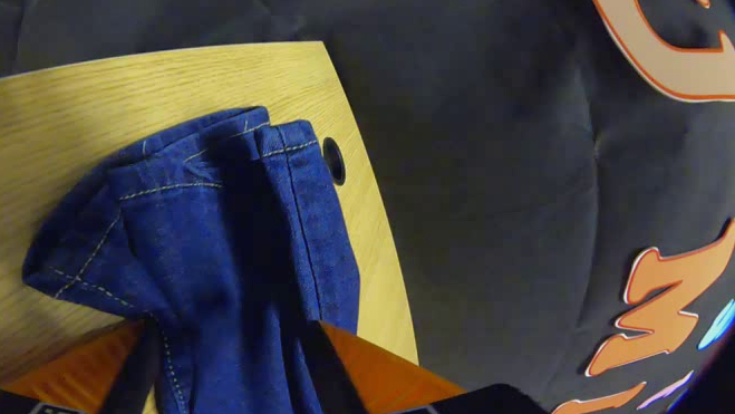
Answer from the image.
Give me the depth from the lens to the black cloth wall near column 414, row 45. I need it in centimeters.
41.5 centimeters
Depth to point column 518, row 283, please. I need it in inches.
21.8 inches
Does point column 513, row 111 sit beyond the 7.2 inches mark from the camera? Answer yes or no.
yes
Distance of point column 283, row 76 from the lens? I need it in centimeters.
29.4 centimeters
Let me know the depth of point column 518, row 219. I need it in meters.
0.493 meters
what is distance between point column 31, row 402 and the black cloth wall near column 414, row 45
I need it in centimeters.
48.9 centimeters
